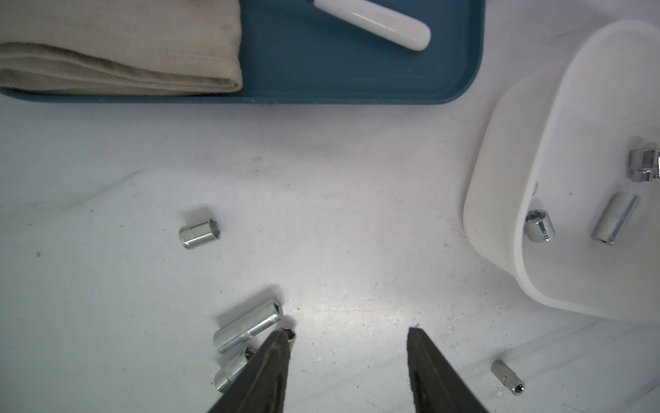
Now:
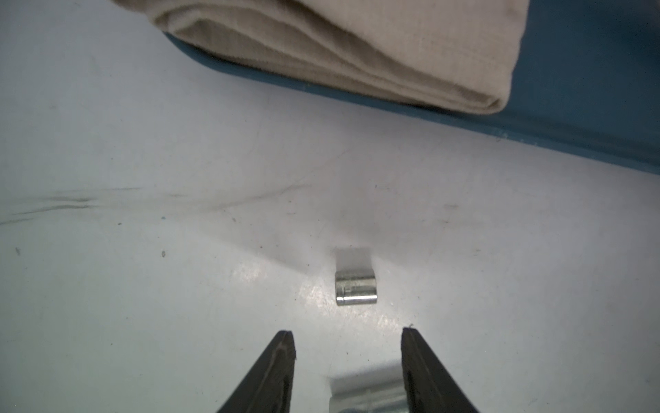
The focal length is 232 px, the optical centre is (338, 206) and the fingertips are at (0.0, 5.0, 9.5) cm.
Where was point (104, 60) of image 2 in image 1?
out of view
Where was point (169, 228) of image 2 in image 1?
[37, 231]
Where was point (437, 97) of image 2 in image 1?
[197, 87]
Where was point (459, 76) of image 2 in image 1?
[193, 71]
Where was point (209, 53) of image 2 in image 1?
[25, 91]
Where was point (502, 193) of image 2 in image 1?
[288, 141]
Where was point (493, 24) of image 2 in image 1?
[206, 37]
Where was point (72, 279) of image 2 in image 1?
out of view
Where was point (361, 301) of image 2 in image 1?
[201, 240]
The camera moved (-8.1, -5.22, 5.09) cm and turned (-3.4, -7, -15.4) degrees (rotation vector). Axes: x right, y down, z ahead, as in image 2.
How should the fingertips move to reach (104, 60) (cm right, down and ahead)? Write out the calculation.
In image 1: out of view, so can't triangulate
Depth by eye ≈ 9.5 cm
Right of the camera ≈ -9.7 cm
Down from the camera ≈ -5.6 cm
From the fingertips = (right, down, depth) - fingertips = (-9.7, -5.6, 9.5) - (0.0, 5.0, 9.5) = (-9.7, -10.6, 0.0) cm
Between the fingers? no
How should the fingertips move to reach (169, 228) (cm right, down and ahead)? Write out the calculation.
In image 1: (37, 231)
Lens distortion: small
Without the rotation = (37, 231) rotated by (3.4, 7, 15.4) degrees = (107, 148)
Disparity in y = 148 - 228 = -80 px
Pixels from centre = 148 - 206 = -58 px
Depth = (focal length * move down - pixels from centre * move ahead) / disparity = (232 * (-5.22) - (-58) * 5.09) / (-80) = (-1211.04 - (-295.22)) / (-80) = -915.82 / (-80) = 11.4 cm
Right of the camera = (x - centre x) * depth / focal length = (169 - 338) * 11.4 / 232 = -8.3 cm
Down from the camera = (y - centre y) * depth / focal length = (228 - 206) * 11.4 / 232 = 1.1 cm
From the fingertips = (right, down, depth) - fingertips = (-8.3, 1.1, 11.4) - (0.0, 5.0, 9.5) = (-8.3, -3.9, 1.9) cm
Between the fingers? no
